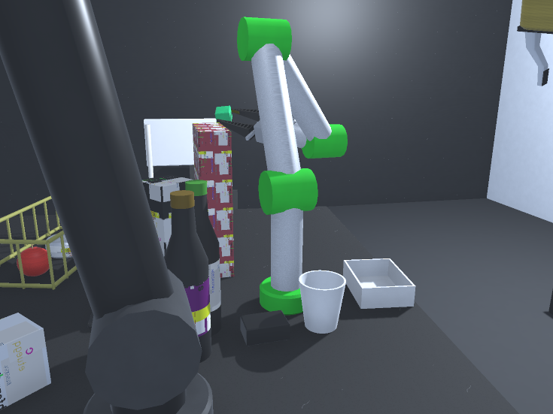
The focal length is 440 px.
**Along the viewing direction, how far away is the tray at (378, 278), in centimeters? A rough figure will do.**
about 86 cm

**I'm trying to figure out if the box at (217, 185) or the block at (223, 113) is closer to the camera. Which?**
the box

**does the camera sit more than 100 cm from the cup at (321, 300)
Reply YES or NO.**
NO

**Distance of the point at (533, 409) from the lens, in centimeters? A rough figure will do.**
about 149 cm

**The point at (314, 266) or the point at (326, 393), which one's closer?**
the point at (326, 393)

**Of the point at (149, 408) and the point at (307, 289), which has the smaller depth?**
the point at (149, 408)

